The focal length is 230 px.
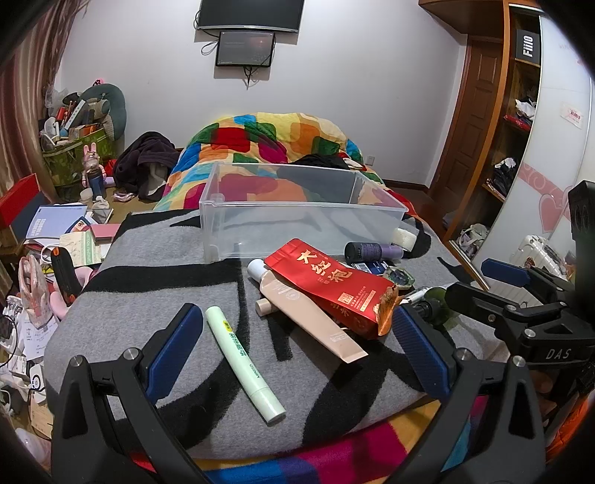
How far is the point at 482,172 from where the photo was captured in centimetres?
105.7

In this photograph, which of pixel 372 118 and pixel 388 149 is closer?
pixel 372 118

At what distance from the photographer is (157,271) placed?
8.56 inches

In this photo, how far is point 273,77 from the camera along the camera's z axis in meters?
1.40

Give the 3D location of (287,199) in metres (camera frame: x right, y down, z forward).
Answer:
(-0.018, -0.071, 0.397)

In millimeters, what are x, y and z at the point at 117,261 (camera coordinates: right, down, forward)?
(-219, 26, 212)

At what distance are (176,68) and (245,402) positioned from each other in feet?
6.27

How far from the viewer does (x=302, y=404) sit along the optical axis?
0.13 meters

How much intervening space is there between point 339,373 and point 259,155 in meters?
0.82

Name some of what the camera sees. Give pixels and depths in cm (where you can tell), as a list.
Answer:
- clear plastic bin [298, 216]
- red tea pouch [331, 287]: 20.0 cm
- pale green tube [244, 354]: 14.9 cm
- grey-and-black blanket [167, 268]: 22.5 cm
- beige cream tube [309, 313]: 17.8 cm

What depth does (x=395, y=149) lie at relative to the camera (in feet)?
6.62

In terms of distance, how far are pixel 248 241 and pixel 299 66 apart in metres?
1.73

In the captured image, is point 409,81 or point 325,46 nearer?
point 325,46

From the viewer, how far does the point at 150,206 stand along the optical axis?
0.78m

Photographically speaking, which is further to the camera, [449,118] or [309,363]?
[449,118]

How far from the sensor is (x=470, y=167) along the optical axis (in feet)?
5.28

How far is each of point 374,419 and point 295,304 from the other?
119 millimetres

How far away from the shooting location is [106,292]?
0.17m
